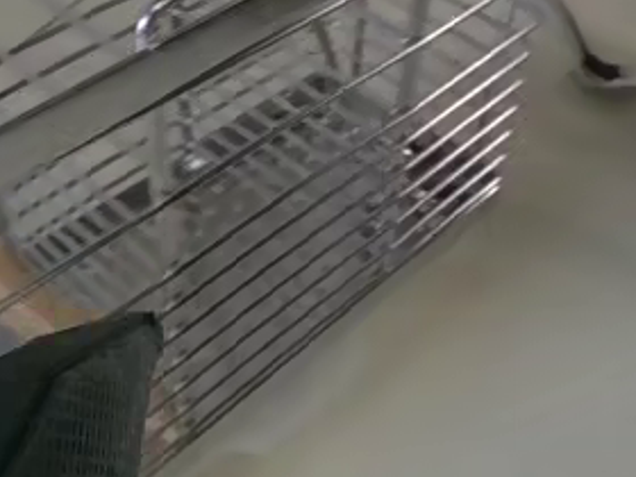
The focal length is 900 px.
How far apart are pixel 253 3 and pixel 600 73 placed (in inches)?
9.41

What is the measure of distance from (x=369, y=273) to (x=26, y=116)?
160mm

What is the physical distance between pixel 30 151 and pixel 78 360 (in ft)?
0.252

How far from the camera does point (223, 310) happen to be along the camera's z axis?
260mm

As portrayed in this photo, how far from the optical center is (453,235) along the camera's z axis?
0.311m

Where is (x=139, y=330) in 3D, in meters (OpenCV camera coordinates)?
(-0.019, 0.010, 0.099)

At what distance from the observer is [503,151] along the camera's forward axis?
0.336 meters

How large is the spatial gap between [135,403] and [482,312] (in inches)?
8.06

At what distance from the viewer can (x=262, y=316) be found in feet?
0.881

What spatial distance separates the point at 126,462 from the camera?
0.093m

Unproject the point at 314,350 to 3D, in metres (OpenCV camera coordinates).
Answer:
(-0.001, 0.035, 0.275)

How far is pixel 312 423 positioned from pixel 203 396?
3.2cm

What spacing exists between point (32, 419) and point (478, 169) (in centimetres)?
26.2

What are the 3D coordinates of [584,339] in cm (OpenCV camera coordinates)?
(8.5, 3.2, 28.2)

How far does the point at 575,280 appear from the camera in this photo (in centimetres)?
29.8

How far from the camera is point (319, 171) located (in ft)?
0.871

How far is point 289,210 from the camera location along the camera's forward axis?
27.7 centimetres

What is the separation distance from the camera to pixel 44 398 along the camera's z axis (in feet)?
0.242
